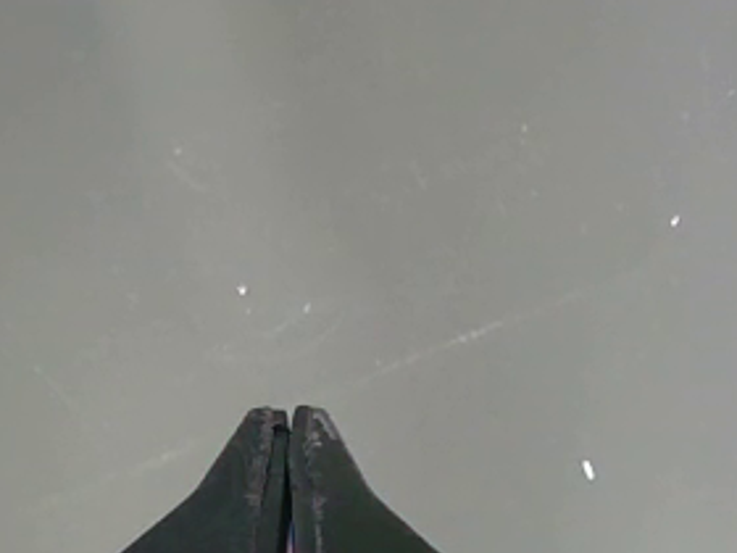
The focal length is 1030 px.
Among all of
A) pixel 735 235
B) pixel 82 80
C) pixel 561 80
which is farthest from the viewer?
pixel 735 235

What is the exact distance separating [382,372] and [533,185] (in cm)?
7.5

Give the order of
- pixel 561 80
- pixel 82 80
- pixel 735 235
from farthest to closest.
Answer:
pixel 735 235 → pixel 561 80 → pixel 82 80

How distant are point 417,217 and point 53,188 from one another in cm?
10.9

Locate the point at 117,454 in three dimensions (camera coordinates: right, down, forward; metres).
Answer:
(-0.075, 0.053, 0.301)

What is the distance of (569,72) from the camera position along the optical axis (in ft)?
1.06

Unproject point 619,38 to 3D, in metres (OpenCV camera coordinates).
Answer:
(0.077, -0.074, 0.328)

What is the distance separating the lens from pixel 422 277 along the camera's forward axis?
32.4cm

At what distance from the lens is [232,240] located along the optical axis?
0.980 ft

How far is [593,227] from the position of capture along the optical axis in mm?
341

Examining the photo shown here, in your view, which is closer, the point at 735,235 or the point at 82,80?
the point at 82,80

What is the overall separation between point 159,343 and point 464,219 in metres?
0.10

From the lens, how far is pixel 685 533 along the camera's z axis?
15.27 inches

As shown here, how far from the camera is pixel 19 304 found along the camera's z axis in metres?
0.28

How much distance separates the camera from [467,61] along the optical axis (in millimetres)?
311

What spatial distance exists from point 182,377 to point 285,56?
9.8 centimetres

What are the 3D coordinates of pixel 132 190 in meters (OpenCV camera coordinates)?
(-0.066, -0.024, 0.285)

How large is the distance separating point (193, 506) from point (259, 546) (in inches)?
0.41

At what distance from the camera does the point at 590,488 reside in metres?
0.37

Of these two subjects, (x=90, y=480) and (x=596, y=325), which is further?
(x=596, y=325)

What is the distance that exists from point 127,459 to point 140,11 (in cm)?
13.0

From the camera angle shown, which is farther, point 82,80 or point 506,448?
point 506,448

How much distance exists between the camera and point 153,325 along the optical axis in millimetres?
296
